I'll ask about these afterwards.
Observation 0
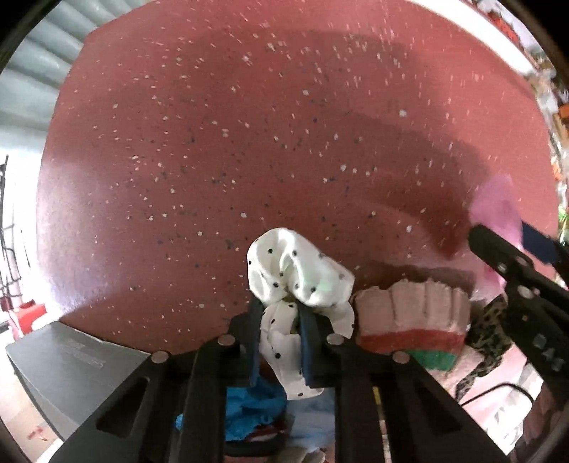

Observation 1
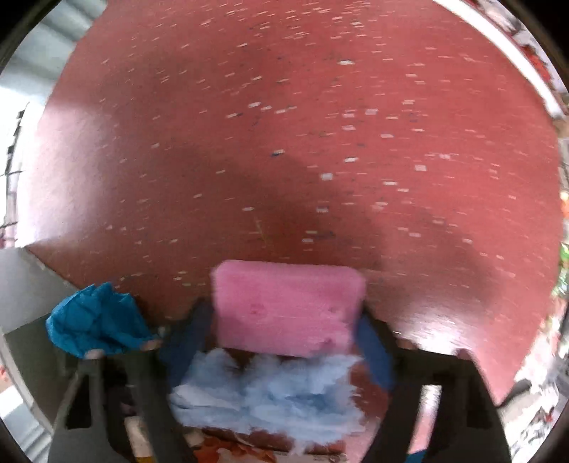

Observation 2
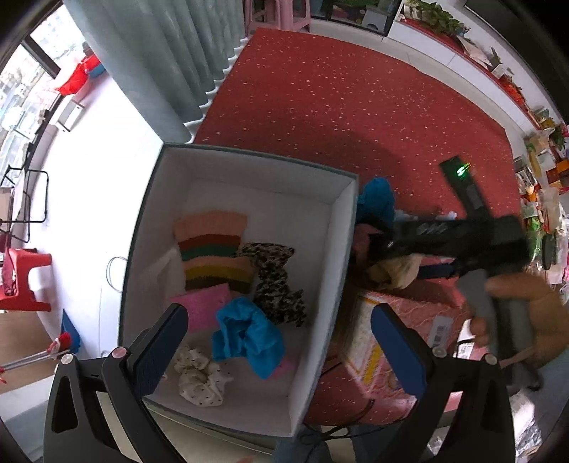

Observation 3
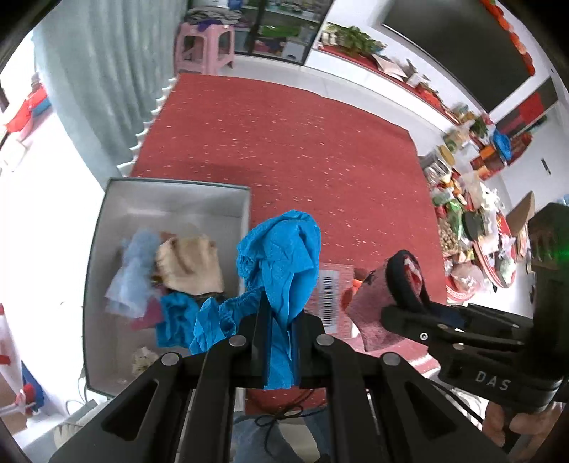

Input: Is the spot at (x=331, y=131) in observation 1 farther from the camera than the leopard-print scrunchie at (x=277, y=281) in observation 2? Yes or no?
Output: No.
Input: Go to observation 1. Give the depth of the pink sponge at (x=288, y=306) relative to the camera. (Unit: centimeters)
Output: About 8.5 centimeters.
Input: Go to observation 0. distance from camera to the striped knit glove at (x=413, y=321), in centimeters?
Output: About 10.4 centimeters.
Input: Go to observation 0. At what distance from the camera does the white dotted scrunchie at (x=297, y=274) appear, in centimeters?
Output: About 11.2 centimeters.
